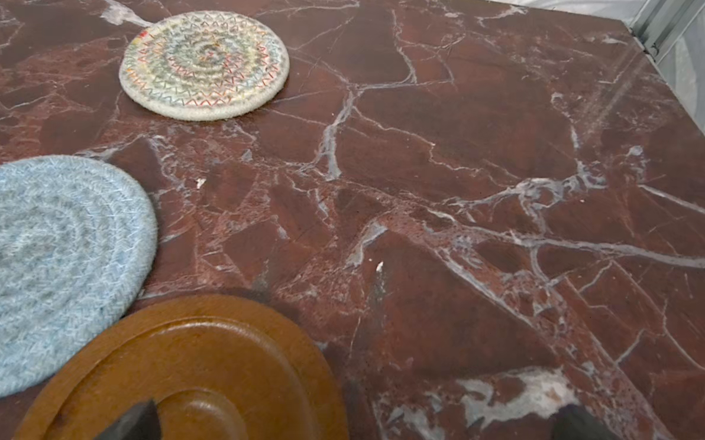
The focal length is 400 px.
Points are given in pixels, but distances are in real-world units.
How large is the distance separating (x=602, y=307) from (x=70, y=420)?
22.9cm

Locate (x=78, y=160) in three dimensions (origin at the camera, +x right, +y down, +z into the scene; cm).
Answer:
(-13.8, -2.8, 20.0)

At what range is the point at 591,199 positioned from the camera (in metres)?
0.241

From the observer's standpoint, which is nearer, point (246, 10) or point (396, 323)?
point (396, 323)

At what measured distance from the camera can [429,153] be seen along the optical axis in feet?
0.800

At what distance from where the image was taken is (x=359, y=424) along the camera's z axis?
0.156 metres

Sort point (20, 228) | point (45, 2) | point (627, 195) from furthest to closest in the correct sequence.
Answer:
1. point (45, 2)
2. point (627, 195)
3. point (20, 228)

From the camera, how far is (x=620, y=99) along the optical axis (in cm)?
30.4

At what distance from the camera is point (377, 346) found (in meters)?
0.174

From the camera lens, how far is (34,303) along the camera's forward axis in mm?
160

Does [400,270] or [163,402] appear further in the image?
[400,270]

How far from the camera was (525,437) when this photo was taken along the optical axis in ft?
0.535

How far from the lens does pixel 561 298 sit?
0.659ft

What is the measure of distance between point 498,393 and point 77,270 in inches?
7.18

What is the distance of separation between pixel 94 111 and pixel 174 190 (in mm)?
77

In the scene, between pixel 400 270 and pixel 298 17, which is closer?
pixel 400 270

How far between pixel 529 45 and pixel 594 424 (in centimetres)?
32.0

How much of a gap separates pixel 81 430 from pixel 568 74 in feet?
1.188

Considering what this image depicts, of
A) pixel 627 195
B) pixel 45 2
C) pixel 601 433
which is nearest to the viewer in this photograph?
pixel 601 433

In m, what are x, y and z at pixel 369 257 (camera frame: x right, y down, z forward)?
(0.008, 0.017, 0.198)

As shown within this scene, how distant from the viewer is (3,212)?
17.9cm

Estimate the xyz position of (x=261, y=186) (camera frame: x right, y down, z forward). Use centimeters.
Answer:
(-4.9, -1.7, 21.3)

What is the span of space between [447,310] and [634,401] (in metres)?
0.086
